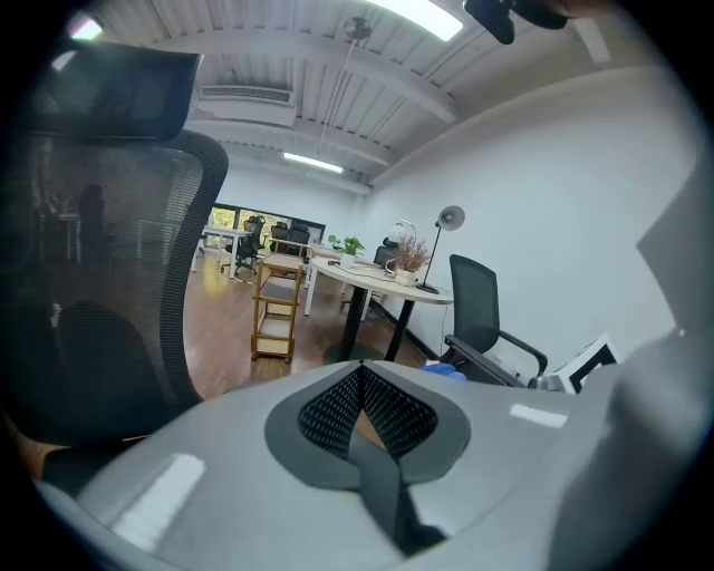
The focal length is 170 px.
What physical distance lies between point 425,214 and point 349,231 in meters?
3.18

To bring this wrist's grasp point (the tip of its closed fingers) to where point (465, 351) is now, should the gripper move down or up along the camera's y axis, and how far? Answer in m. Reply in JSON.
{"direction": "down", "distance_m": 0.196}

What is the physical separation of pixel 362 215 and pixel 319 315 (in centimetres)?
323.7

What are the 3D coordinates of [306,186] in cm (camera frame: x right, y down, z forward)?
(-143.4, -259.4, 423.3)

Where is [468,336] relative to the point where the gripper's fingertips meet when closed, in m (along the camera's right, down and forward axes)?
(0.465, 0.190, 0.520)

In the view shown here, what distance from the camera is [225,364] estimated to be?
0.86 meters

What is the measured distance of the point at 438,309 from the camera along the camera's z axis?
5.246ft

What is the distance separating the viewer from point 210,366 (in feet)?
2.59

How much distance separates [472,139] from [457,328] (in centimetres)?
200.1

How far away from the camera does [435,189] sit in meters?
1.84

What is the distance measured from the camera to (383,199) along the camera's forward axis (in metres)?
3.26

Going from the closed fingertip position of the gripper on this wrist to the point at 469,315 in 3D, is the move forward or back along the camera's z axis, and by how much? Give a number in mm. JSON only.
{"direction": "forward", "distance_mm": 547}

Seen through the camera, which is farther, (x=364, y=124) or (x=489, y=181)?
(x=364, y=124)

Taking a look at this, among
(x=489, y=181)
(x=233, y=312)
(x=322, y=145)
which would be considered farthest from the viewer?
(x=322, y=145)

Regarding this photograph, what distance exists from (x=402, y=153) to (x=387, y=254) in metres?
1.89

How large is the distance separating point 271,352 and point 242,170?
501.3 cm

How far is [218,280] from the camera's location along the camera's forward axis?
6.980 feet

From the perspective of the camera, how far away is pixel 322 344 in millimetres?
1428

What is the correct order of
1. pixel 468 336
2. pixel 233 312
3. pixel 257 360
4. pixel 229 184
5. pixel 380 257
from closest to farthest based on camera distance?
pixel 468 336, pixel 257 360, pixel 233 312, pixel 380 257, pixel 229 184

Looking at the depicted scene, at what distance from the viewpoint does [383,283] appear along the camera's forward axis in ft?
2.63

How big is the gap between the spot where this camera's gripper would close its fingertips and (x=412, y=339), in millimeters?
1952

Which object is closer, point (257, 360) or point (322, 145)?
point (257, 360)

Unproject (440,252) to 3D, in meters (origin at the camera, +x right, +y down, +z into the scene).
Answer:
(0.885, -0.295, 1.698)

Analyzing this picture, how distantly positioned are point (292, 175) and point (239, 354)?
4.65 meters

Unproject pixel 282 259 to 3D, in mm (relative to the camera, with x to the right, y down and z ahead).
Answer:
(-560, -154, 1192)

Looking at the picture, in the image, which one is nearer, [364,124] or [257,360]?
[257,360]

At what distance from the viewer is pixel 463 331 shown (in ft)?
2.02
